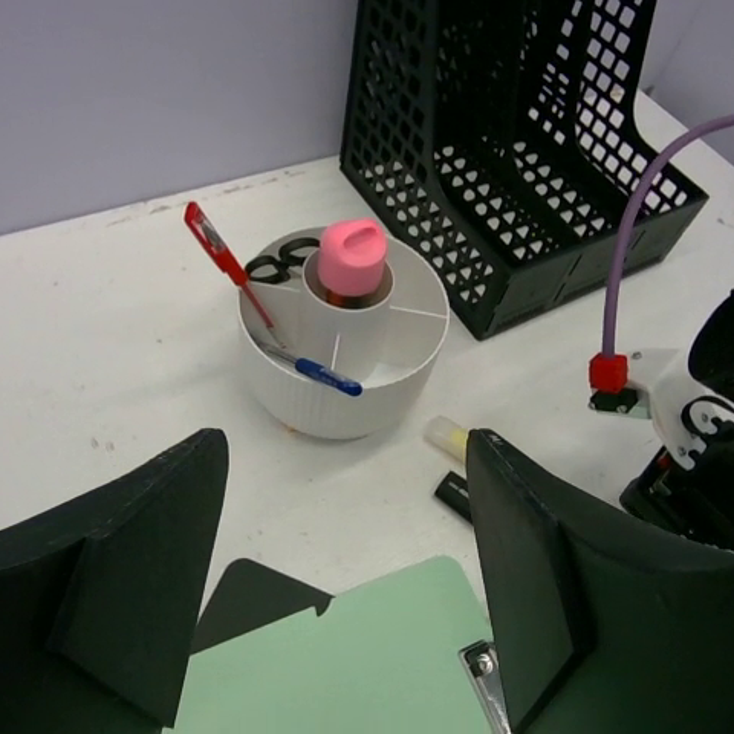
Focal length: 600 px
gripper to the red pen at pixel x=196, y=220: go left or go right?
left
What's the along-axis gap between the gripper tips and the red pen (meters)? Digits only.
0.21
